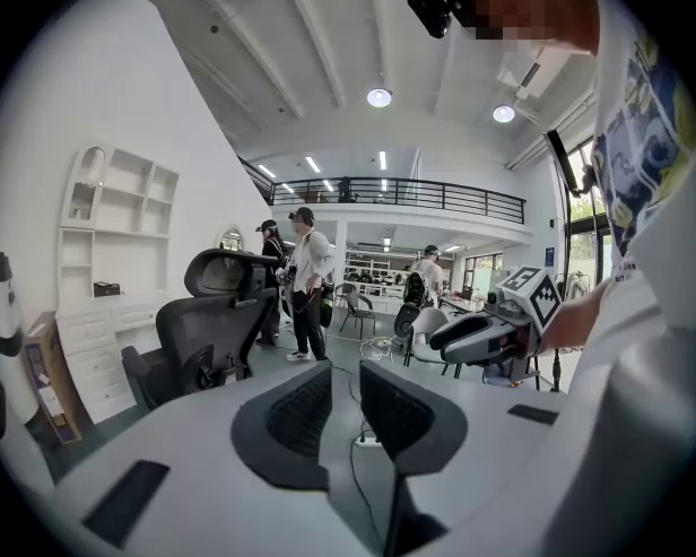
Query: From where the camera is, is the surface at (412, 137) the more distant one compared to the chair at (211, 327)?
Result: Yes
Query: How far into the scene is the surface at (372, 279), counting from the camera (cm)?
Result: Approximately 455.6 cm.
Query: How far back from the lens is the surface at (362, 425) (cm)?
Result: The surface at (362, 425) sits about 102.7 cm away.
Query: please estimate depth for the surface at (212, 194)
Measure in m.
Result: 1.675 m, roughly.
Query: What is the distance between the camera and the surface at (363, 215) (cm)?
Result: Its depth is about 436.2 cm.
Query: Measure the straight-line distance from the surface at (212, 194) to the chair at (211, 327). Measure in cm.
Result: Somewhere around 209.6 cm.
